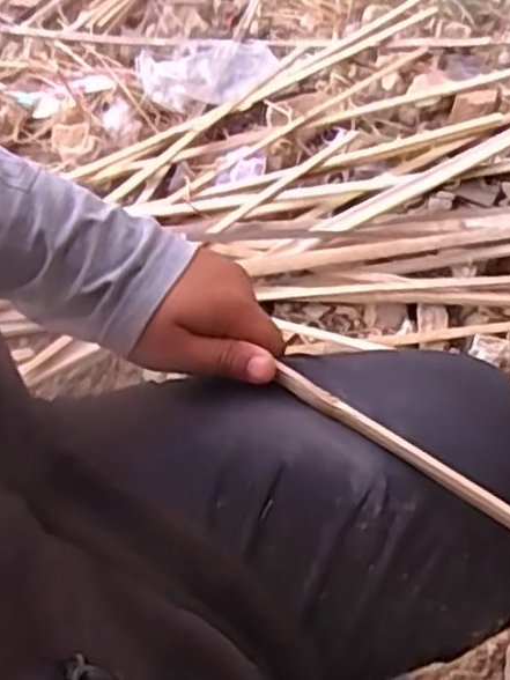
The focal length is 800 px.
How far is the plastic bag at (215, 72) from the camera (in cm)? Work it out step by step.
Edge pixels: (139, 82), (279, 62)
Physical span ~ 20.2 cm
Apparent span = sqrt((279 - 139)**2 + (82 - 62)**2) = 141 px
Distance from the camera = focal length * physical span / apparent span = 800 * 20.2 / 141 = 114.6 cm
